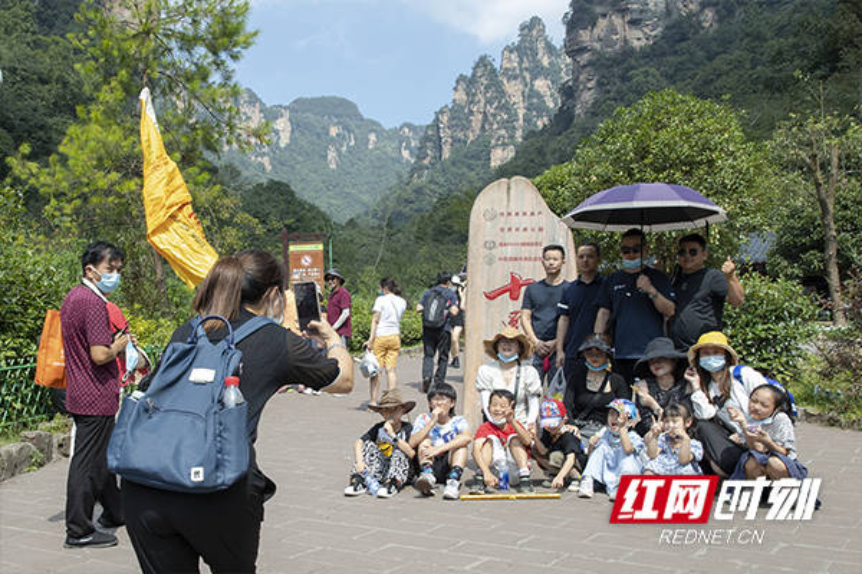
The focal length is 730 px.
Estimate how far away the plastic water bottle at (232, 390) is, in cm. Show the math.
Edges: (233, 375), (233, 407)
Physical span ≈ 9.3 cm
Span in the image = 407 − 375 = 32 px
Depth = focal length × physical span / span in the image = 730 × 9.3 / 32 = 212.2 cm
